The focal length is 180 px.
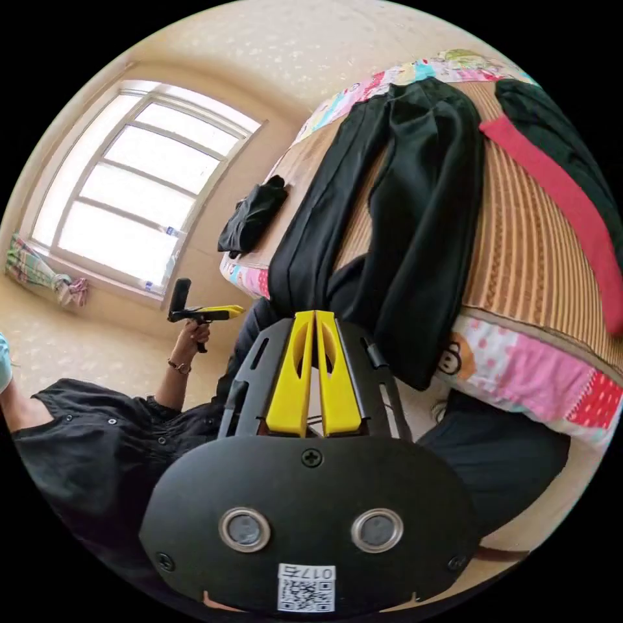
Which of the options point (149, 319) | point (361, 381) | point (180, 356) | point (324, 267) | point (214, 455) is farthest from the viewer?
point (149, 319)

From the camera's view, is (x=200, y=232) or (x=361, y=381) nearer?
(x=361, y=381)

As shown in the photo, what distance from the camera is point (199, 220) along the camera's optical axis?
3.604 ft

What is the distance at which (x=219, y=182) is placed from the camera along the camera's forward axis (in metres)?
1.060

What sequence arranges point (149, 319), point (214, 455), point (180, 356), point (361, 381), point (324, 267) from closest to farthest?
point (214, 455), point (361, 381), point (324, 267), point (180, 356), point (149, 319)

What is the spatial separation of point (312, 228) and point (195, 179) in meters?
1.593

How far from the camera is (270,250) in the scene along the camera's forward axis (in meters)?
0.469

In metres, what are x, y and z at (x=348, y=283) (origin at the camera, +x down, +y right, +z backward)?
(-0.046, 0.047, -0.230)

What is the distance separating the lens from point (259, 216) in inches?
20.81

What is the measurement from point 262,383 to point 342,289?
0.613ft

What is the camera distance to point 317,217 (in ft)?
1.041

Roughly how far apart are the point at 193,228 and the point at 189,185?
45.5 centimetres

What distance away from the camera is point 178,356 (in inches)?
15.27

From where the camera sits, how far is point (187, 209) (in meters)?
1.114

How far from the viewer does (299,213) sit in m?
0.390

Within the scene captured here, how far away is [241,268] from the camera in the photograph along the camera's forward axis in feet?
2.055

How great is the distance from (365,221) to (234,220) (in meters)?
0.556

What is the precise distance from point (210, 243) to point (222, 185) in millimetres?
481

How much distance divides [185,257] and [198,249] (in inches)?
4.69

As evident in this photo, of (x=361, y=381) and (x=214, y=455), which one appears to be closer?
(x=214, y=455)

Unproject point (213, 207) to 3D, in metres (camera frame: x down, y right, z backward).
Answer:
(-0.850, -0.757, -1.113)

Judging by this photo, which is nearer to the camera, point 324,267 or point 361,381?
point 361,381
